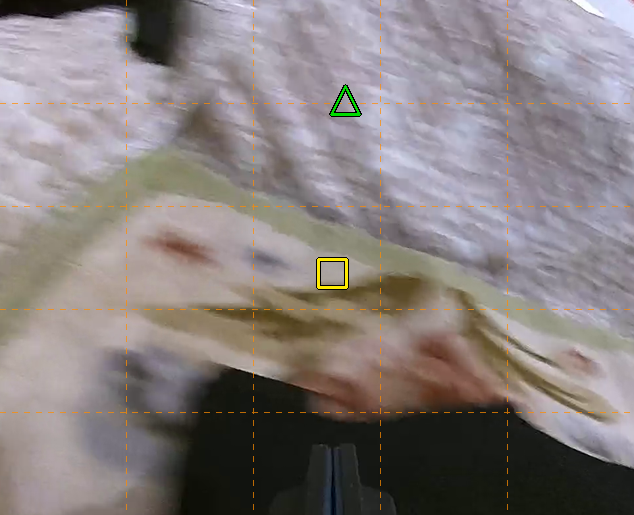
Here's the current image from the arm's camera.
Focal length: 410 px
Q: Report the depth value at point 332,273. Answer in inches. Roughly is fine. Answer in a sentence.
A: Point 332,273 appears at a camera distance of 15 in.
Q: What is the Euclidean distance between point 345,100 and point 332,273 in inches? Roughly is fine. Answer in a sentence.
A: In the real scene, point 345,100 and point 332,273 are separated by 9 in, point to point.
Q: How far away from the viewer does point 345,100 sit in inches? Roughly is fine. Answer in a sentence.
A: Point 345,100 has a depth from the camera of 19 in.
